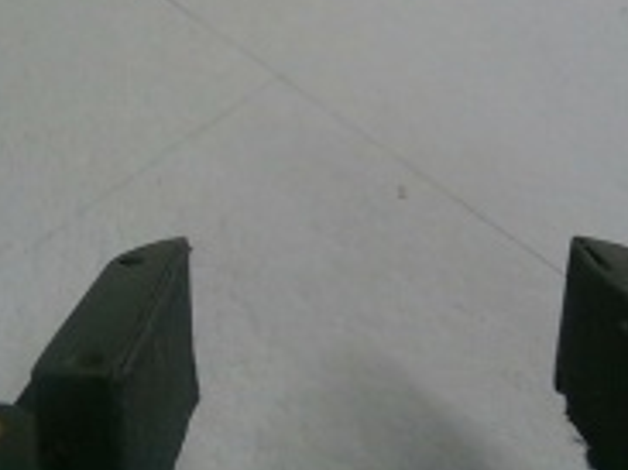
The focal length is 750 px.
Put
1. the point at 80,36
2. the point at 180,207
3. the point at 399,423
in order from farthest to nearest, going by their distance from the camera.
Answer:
the point at 80,36 > the point at 180,207 > the point at 399,423

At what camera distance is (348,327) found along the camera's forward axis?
5.44 inches

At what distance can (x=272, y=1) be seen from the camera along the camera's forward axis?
0.628 feet

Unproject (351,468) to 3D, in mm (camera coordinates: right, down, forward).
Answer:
(6, 39, 123)

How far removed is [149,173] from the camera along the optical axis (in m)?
0.15

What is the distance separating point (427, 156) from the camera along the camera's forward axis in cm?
16.5

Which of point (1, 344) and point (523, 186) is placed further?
point (523, 186)

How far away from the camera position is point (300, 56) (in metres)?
0.18

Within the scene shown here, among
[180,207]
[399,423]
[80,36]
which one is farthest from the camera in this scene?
[80,36]

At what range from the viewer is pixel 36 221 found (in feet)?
0.48

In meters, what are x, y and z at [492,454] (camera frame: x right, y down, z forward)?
(0.030, 0.037, 0.126)

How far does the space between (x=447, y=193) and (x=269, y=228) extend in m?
0.04

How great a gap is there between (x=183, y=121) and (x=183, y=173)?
0.01 m

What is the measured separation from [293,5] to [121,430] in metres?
0.14

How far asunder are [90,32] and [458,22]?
9.2cm

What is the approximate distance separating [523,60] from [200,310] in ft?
0.34

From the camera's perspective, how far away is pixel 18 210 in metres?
0.15

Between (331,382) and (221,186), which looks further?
(221,186)

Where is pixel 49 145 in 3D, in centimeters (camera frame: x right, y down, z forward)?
(-5.6, -1.9, 15.7)

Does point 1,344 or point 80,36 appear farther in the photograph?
point 80,36

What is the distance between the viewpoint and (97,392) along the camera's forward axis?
0.07 m

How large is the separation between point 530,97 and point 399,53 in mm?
33

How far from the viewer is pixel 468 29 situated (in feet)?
0.63
